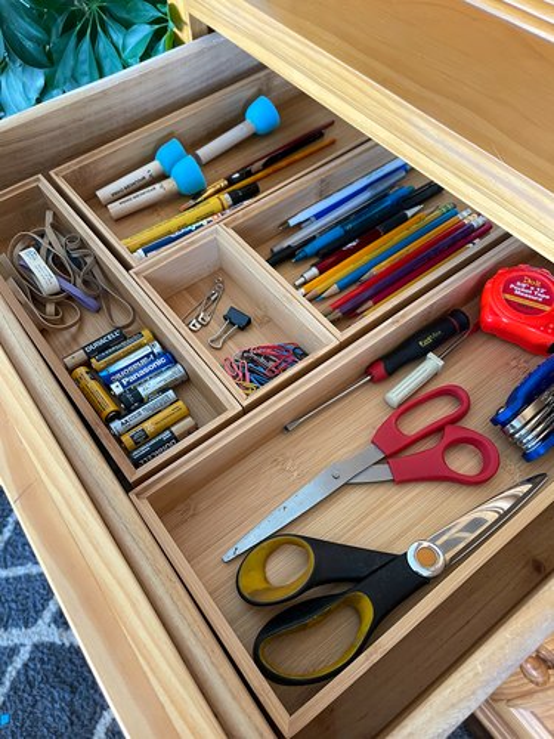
Input: Longest visible extent of the screwdriver at 401,356 in centimeters?
Output: close to 14.4 cm
